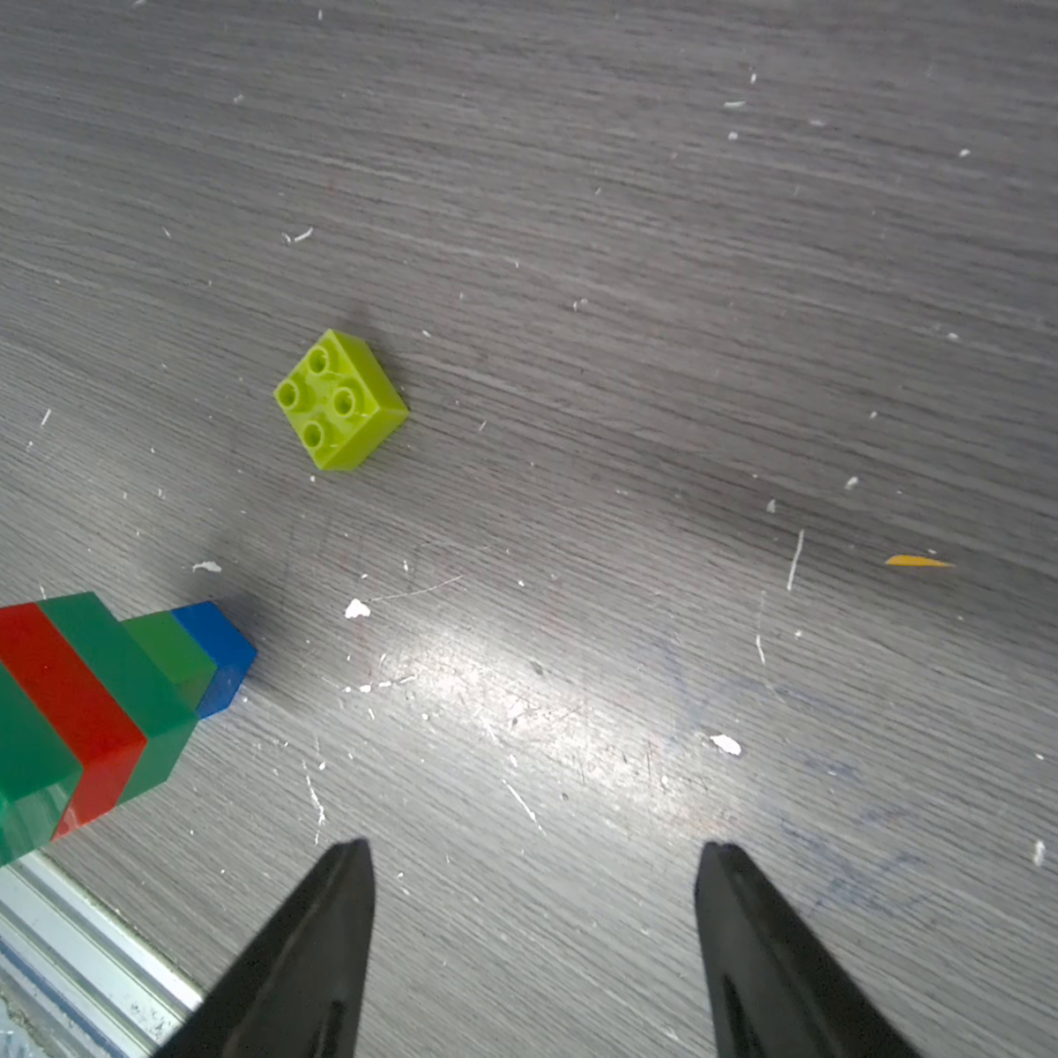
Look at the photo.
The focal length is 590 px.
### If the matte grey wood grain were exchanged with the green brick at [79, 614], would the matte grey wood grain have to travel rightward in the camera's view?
no

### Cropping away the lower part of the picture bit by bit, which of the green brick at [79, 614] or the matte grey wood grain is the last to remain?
the matte grey wood grain

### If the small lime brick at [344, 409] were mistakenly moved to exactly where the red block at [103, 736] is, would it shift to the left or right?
left

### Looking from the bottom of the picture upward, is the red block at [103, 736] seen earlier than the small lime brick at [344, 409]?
yes

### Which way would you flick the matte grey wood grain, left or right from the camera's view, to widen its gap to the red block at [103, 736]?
right

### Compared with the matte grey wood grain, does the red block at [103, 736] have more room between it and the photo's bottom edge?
no

